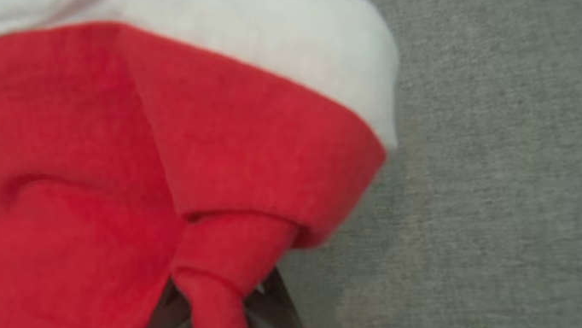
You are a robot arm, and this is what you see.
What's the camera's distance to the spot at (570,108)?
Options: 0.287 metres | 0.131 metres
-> 0.131 metres
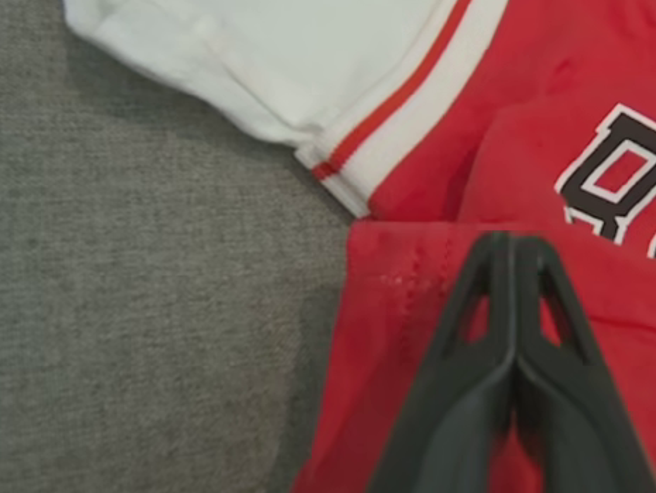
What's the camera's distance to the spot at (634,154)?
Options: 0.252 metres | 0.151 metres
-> 0.151 metres
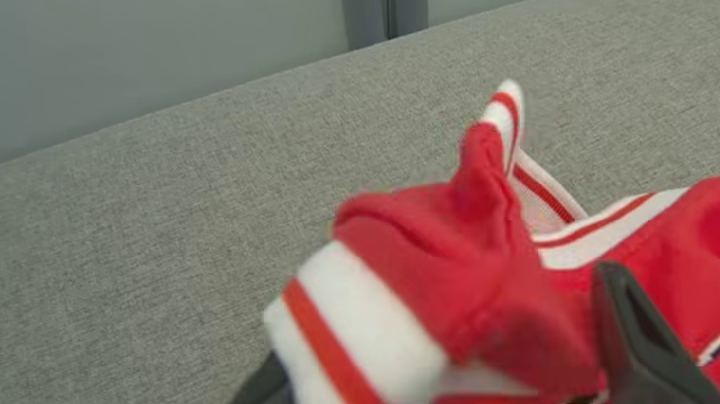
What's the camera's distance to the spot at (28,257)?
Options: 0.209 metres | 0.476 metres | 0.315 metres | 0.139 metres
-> 0.209 metres
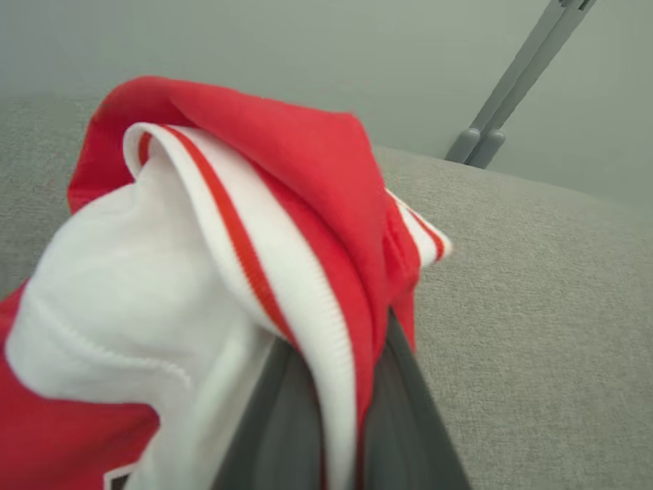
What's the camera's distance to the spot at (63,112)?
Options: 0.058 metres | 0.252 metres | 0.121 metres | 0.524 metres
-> 0.252 metres
